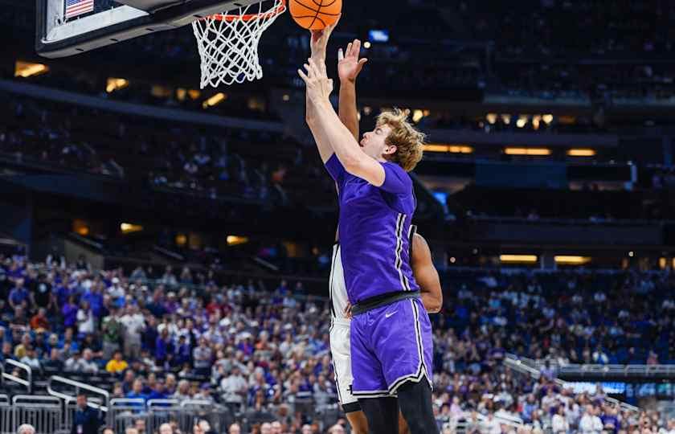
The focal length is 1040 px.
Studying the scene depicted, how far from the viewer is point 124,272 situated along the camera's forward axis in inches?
1241

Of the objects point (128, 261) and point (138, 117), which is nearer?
point (128, 261)

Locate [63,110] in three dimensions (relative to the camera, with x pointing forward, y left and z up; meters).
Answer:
(36.03, 9.46, 3.67)

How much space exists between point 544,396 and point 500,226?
69.2 ft

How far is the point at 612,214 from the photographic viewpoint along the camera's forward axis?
44.4m

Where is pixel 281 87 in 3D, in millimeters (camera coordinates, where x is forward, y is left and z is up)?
(42938, 2295, 5333)

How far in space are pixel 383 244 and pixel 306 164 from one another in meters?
35.1

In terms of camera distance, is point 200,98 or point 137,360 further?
point 200,98

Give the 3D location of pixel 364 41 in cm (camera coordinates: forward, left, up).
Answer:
(4197, -108, 705)

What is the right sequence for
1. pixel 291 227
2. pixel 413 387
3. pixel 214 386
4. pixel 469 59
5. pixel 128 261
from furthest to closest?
1. pixel 469 59
2. pixel 291 227
3. pixel 128 261
4. pixel 214 386
5. pixel 413 387

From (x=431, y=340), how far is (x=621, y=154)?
4441 centimetres

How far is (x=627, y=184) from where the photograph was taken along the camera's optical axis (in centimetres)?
4478

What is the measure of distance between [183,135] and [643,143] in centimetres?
2135

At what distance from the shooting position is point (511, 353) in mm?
29938

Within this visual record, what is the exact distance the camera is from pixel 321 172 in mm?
39406

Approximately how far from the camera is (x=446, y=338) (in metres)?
27.1

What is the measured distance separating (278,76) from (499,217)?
34.8ft

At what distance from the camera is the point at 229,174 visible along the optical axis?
123 ft

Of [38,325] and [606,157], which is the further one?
[606,157]

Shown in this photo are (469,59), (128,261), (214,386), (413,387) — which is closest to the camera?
(413,387)

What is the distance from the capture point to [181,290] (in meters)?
24.8

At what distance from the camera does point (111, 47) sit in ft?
121

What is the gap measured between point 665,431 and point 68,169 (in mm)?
21554
